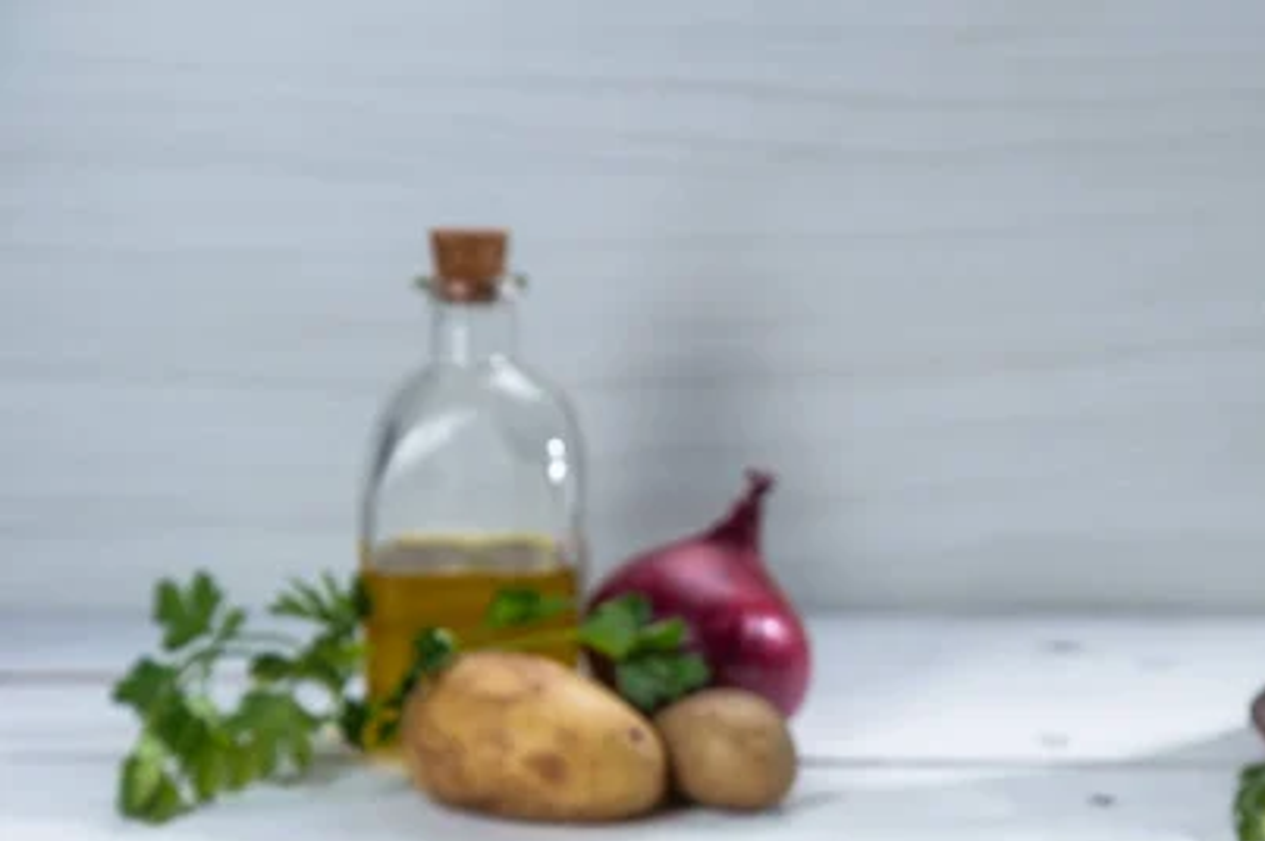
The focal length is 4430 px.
- farther from camera (pixel (918,817) vs pixel (1213,497)): pixel (1213,497)
- spatial distance the potato seen at (532,742) to pixel (918,817): 0.14m
- proximity winner the potato seen at (532,742) vs pixel (1147,186): the potato seen at (532,742)
- pixel (1147,186) distance from the glass oil bottle seen at (469,469): 0.35m
- range pixel (616,130) to pixel (1213,497): 0.30m
- camera range to the glass oil bottle seen at (469,469): 1.66m
- pixel (616,130) depth (from camera): 1.83m
